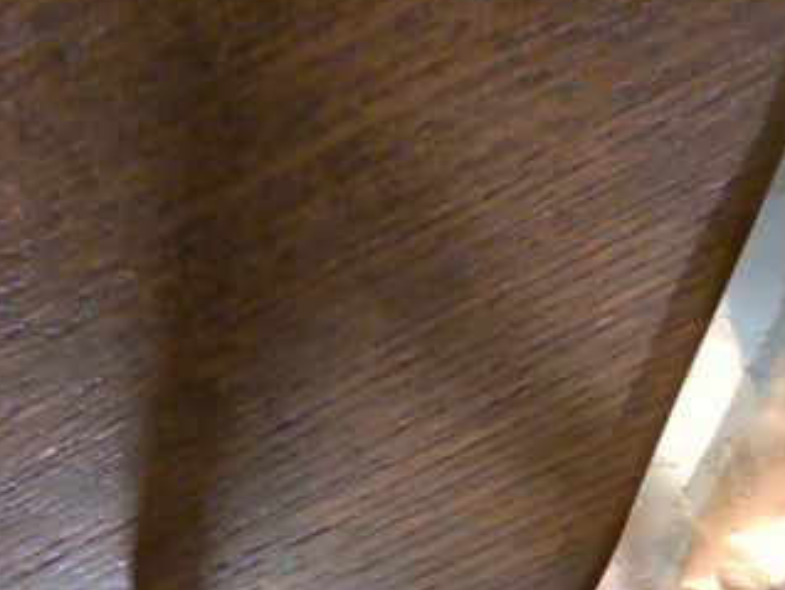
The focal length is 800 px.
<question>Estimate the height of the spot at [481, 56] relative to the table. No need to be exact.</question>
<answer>0 cm</answer>
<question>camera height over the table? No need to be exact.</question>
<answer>8 cm</answer>
